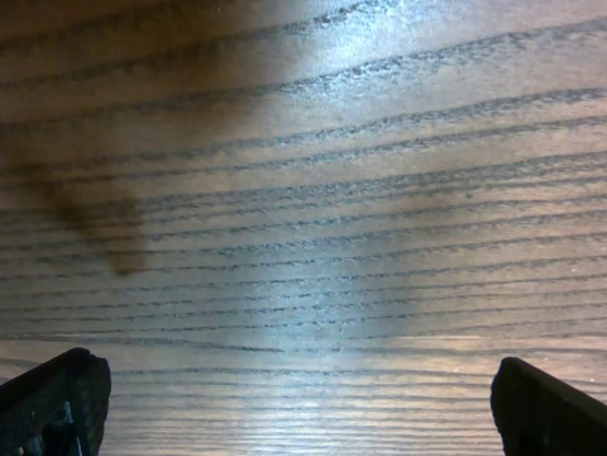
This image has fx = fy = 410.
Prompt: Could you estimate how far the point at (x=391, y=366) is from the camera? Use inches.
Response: Maybe 5.4 inches.

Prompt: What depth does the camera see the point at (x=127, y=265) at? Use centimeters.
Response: Roughly 11.0 centimeters.

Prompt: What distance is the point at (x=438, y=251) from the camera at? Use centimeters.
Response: About 11.9 centimeters from the camera.

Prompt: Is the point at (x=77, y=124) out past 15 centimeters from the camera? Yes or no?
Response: No

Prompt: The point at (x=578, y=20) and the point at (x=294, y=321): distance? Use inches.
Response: roughly 4.1 inches

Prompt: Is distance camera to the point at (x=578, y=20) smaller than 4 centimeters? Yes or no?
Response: No

